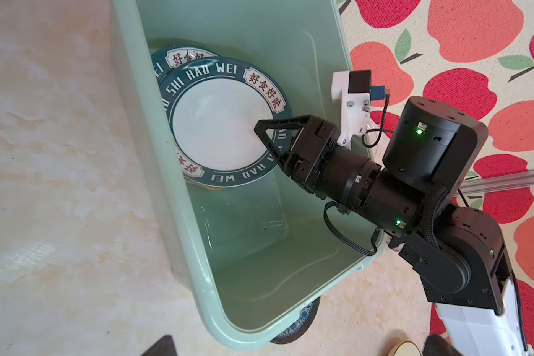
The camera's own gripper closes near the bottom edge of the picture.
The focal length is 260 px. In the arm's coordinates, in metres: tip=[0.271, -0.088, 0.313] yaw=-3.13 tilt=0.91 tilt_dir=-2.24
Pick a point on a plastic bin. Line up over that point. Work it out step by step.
Plastic bin: pixel (177, 230)
Going straight down, the gripper lands at: (195, 304)
Gap right in the picture ~ -0.016 m
Gap up in the picture ~ 0.047 m
Picture right, in the arm's axes = (cos(yaw), sin(yaw)) = (cos(-3.13), sin(-3.13)) = (-1.000, -0.012)
Picture up, in the arm's axes = (-sin(yaw), cos(yaw)) = (0.012, -1.000)
Move = gap right * picture right + gap up * picture up = -0.016 * (-1.000, -0.012) + 0.047 * (0.012, -1.000) = (0.017, -0.047) m
Target = tip + move = (0.271, -0.088) + (0.017, -0.047) = (0.288, -0.135) m
Length of the move = sqrt(0.017**2 + (-0.047)**2) = 0.050 m
Lined up before the move (within 0.02 m)? 0.050 >= 0.02, so no
